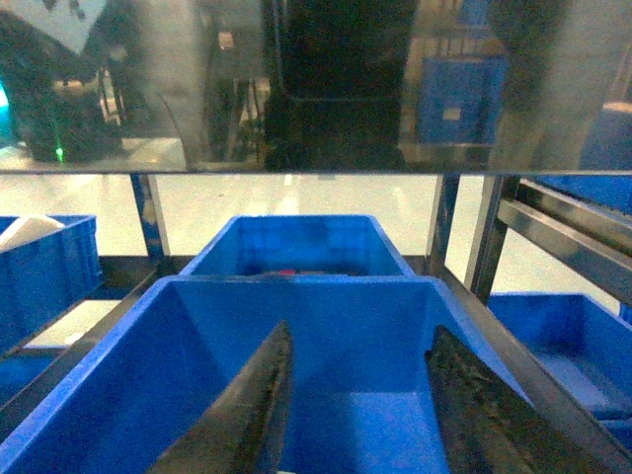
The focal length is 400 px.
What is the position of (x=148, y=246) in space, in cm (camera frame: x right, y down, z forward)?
(-39.9, 0.3, 90.2)

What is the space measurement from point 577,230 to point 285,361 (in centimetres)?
74.7

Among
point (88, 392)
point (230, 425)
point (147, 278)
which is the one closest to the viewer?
point (230, 425)

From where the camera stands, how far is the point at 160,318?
1.477ft

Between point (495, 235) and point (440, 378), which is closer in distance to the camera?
point (440, 378)

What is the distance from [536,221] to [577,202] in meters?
0.07

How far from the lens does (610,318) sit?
3.543 feet

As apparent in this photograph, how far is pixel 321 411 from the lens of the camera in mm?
510

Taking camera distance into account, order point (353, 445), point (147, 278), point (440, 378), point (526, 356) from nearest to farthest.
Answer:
point (440, 378) < point (353, 445) < point (526, 356) < point (147, 278)

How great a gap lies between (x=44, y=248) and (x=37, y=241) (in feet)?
0.10

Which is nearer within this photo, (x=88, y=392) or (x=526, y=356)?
(x=88, y=392)

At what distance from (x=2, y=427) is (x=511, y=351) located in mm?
677

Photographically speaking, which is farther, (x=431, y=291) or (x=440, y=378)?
(x=431, y=291)

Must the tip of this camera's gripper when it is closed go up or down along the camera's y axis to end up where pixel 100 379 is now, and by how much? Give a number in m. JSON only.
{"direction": "down", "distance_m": 0.091}

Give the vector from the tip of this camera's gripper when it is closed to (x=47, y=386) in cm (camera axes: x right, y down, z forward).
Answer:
(-35.9, 15.8, 39.7)

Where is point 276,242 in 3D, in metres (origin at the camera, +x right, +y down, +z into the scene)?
(-0.108, -0.006, 0.943)

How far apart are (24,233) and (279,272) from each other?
0.54 meters

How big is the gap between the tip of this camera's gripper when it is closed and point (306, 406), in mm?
459

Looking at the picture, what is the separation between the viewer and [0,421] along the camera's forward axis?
1.479 ft

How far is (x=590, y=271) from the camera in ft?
1.96

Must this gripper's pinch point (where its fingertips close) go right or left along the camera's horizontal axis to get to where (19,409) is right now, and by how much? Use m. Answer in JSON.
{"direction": "left", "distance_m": 0.370}

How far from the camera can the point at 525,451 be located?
6.1cm

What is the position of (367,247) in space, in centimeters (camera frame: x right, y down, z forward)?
(10.5, 0.5, 91.3)

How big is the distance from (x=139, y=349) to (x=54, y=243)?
1.714 feet

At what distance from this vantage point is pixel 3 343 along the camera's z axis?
0.64m

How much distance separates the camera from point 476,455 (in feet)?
0.24

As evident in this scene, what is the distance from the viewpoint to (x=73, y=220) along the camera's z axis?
88.8 centimetres
